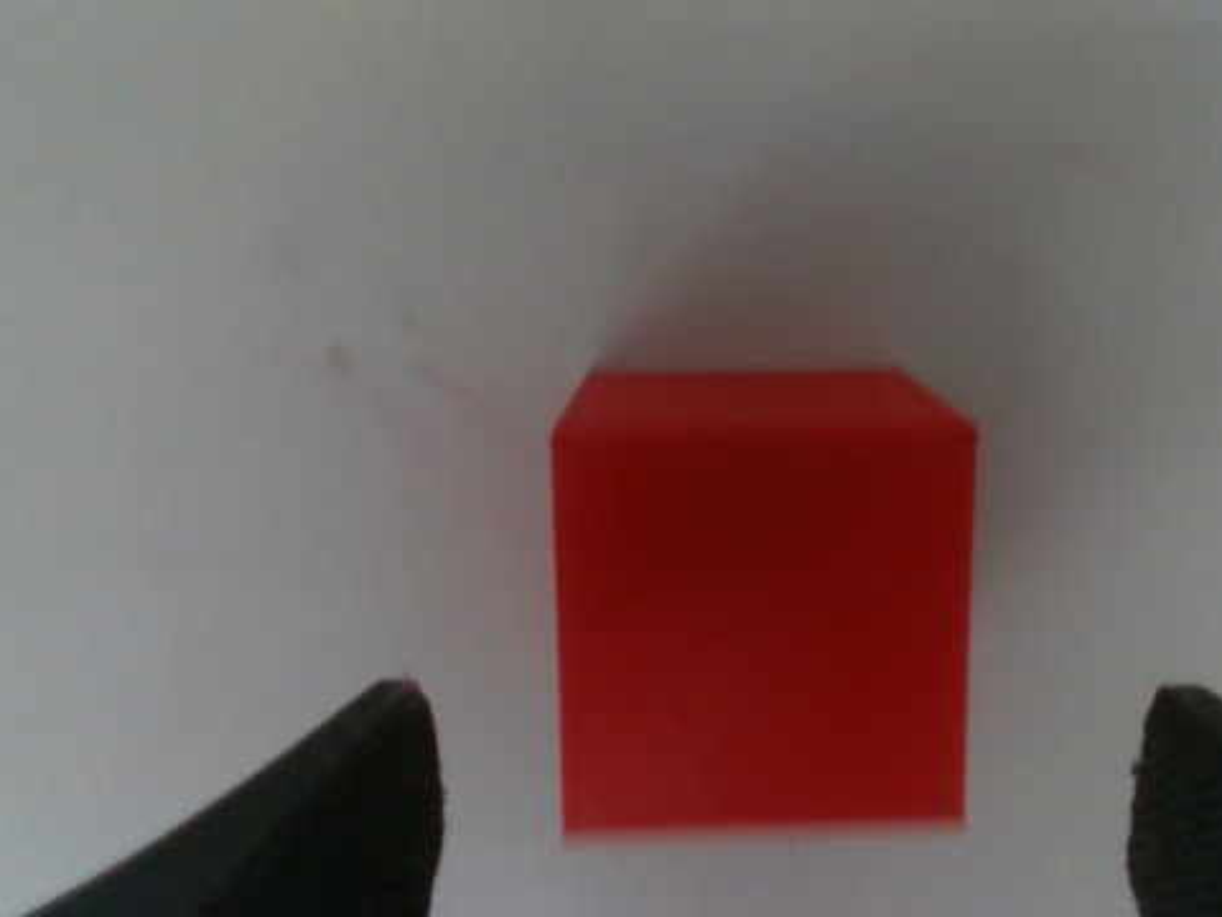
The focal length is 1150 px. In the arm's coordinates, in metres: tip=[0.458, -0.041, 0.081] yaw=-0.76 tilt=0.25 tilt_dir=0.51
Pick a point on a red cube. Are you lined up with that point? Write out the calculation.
Red cube: at (765, 495)
Spot straight below the gripper: (766, 724)
Offset right in the image ≈ 0.000 m
Offset up in the image ≈ 0.028 m
Image right, in the arm's axes = (cos(yaw), sin(yaw)) = (cos(-0.76), sin(-0.76)) = (0.725, -0.689)
Image up, in the arm's axes = (-sin(yaw), cos(yaw)) = (0.689, 0.725)
Move = offset right * image right + offset up * image up = 0.000 * (0.725, -0.689) + 0.028 * (0.689, 0.725) = (0.019, 0.020) m
Target = tip + move = (0.458, -0.041) + (0.019, 0.020) = (0.477, -0.021) m
Distance to move = sqrt(0.019^2 + 0.020^2) = 0.028 m
Lined up (within 0.02 m)? 0.028 >= 0.02, so no
